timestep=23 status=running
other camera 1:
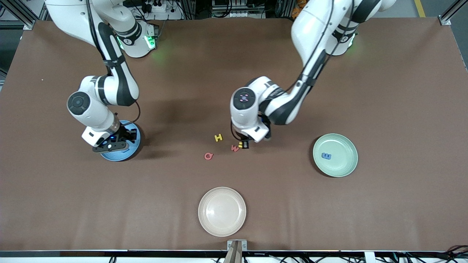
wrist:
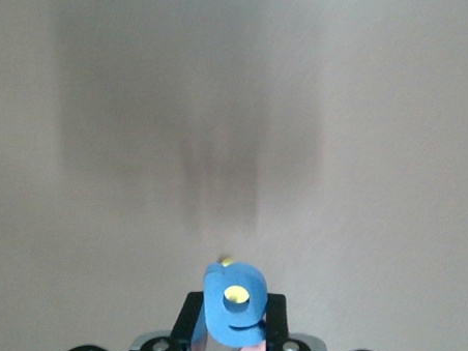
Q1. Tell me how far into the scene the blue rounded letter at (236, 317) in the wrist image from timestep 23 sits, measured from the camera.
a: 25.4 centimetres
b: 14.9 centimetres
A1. b

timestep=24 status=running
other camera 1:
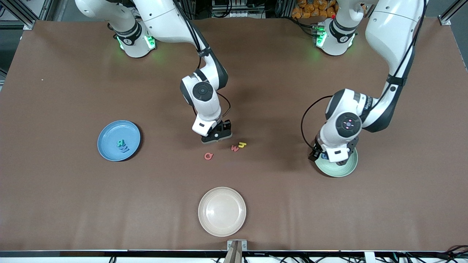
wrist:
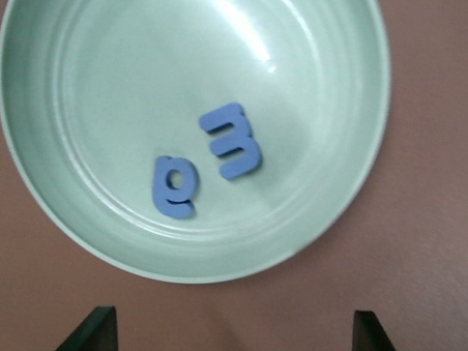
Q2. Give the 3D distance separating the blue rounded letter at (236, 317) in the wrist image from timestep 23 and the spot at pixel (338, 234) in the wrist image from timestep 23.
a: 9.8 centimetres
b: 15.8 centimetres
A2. a

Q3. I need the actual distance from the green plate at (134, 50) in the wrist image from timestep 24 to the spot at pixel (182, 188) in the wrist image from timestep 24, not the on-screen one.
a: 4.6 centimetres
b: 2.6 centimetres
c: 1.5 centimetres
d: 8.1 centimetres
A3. d

